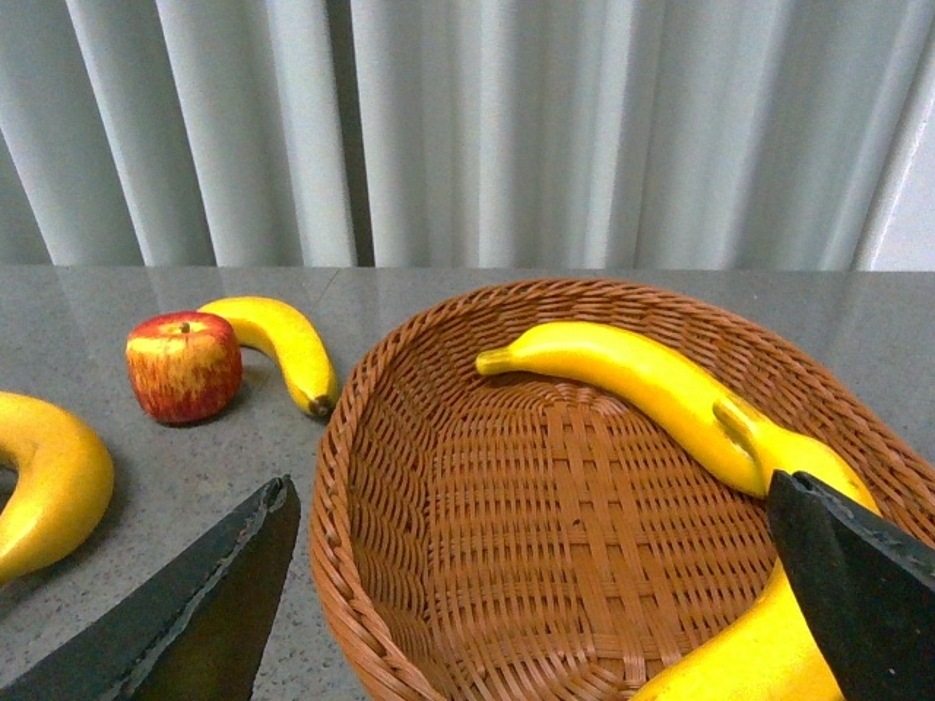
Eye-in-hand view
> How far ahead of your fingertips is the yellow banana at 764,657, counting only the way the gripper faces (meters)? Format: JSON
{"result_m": 0.034}
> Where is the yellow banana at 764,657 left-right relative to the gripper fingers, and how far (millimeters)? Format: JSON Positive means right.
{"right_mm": 85}
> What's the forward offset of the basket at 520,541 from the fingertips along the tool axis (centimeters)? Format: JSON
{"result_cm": 12.1}
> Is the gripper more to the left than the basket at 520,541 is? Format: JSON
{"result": true}
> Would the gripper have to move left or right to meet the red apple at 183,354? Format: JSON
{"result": "left"}
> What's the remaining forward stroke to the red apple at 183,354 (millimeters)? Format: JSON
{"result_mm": 232}
